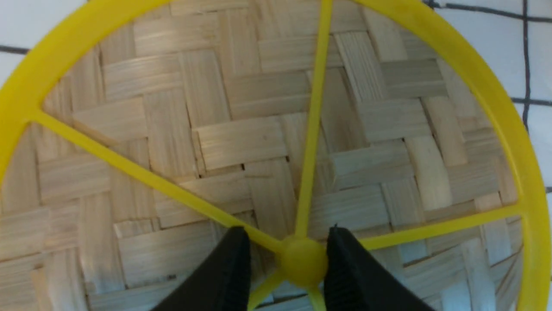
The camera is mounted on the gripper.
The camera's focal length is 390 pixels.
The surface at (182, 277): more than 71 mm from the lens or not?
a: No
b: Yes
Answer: b
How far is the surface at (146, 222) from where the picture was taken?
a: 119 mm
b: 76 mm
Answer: a
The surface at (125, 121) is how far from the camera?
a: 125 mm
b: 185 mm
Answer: a
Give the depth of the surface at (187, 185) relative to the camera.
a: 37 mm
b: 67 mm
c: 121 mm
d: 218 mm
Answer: c
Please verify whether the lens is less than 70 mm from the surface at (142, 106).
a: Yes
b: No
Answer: b
